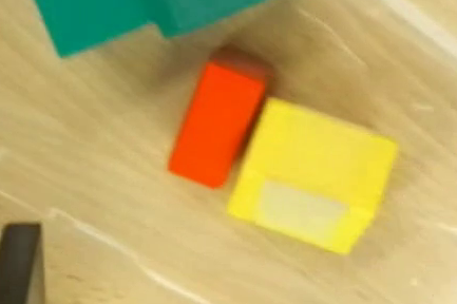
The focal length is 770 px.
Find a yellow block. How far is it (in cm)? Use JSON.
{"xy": [315, 172], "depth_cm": 22.4}
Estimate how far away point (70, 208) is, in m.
0.288
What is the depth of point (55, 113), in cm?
27.6
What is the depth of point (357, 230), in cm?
22.9
